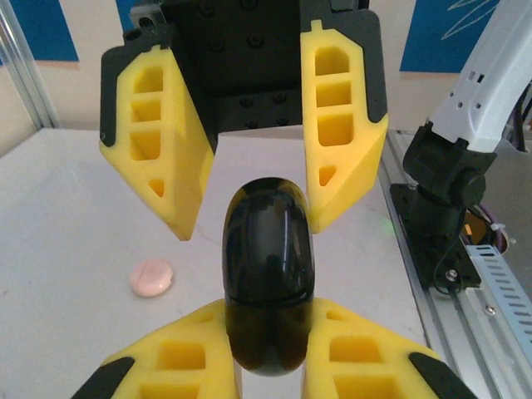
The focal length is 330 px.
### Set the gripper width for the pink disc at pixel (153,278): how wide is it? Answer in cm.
4.9 cm

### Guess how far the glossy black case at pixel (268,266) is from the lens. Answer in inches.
2.7 in

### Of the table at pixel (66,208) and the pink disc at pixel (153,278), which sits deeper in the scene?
the table

